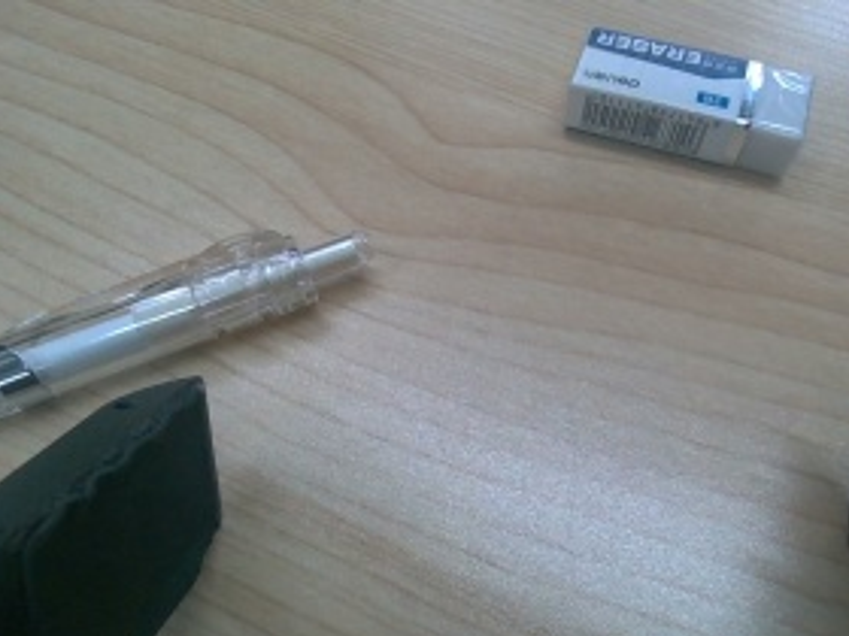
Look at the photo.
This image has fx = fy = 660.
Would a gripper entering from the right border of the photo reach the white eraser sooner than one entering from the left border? yes
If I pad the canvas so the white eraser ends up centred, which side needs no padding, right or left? left
